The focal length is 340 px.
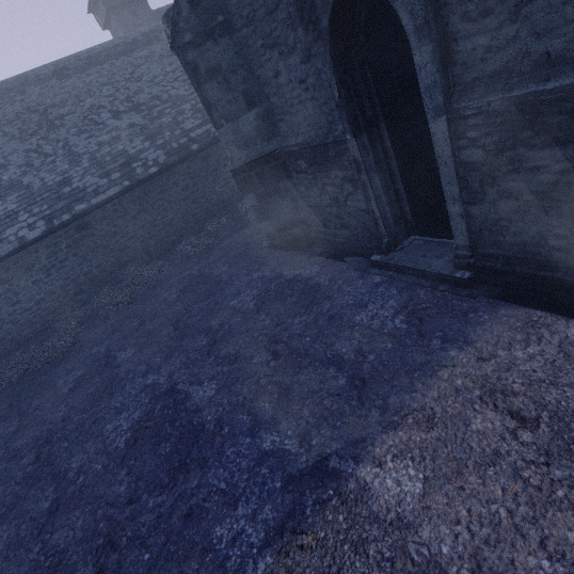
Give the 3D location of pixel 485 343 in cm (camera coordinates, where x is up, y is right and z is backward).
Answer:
(-66, 237, -417)

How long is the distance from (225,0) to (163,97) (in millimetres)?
11070

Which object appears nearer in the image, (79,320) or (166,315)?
(166,315)

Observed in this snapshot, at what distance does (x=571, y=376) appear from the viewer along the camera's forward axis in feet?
11.4

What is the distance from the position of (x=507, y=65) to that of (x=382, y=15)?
1.87m

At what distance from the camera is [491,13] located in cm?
326

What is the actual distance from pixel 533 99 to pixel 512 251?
1.84 meters

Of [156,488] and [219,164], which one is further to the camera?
[219,164]

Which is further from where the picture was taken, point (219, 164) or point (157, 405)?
point (219, 164)

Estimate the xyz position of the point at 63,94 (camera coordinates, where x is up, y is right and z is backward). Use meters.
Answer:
(8.87, -10.29, -15.09)

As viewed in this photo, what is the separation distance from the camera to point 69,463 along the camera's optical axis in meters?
5.64

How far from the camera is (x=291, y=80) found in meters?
5.87

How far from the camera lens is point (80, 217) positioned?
1235cm

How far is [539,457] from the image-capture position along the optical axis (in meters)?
3.05

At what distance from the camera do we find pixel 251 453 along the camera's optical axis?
170 inches

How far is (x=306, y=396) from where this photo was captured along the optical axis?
184 inches

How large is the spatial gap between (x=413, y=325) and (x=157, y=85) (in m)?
16.8

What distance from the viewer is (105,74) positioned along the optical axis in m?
15.9

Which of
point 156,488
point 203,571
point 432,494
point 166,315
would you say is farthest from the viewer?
point 166,315

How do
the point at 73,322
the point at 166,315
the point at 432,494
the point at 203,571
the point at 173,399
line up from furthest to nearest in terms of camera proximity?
the point at 73,322, the point at 166,315, the point at 173,399, the point at 203,571, the point at 432,494

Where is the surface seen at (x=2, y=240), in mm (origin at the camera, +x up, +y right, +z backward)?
(1636, -9949, -11652)

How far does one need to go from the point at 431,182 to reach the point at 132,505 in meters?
6.21

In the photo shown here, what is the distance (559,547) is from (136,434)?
5.29m
